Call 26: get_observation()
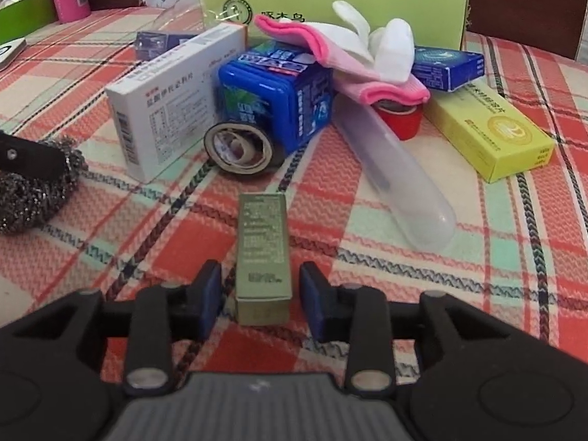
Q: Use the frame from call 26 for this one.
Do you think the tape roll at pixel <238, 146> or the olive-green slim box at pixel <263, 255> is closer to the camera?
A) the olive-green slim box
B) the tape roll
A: A
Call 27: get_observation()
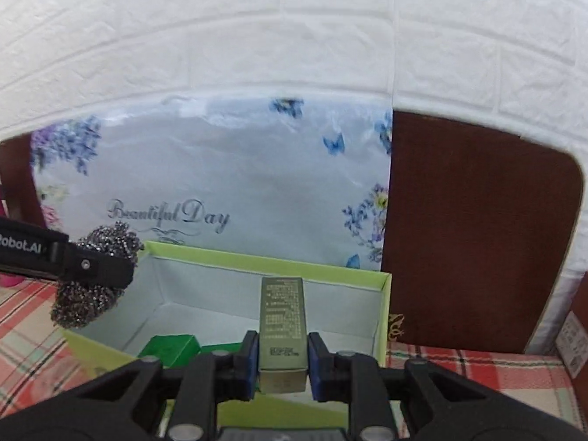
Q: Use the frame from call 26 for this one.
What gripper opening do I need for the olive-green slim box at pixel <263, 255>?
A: 2.0 cm
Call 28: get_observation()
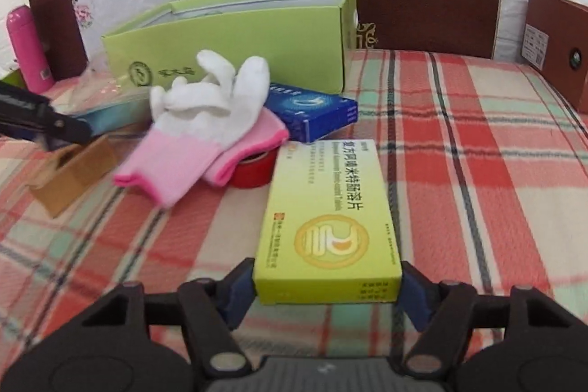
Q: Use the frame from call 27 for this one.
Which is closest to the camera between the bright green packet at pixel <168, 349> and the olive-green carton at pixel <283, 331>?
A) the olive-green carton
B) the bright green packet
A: A
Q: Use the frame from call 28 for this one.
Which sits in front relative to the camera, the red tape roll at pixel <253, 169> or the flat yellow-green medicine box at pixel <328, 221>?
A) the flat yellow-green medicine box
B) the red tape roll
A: A
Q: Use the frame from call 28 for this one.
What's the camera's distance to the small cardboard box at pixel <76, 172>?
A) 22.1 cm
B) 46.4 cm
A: A
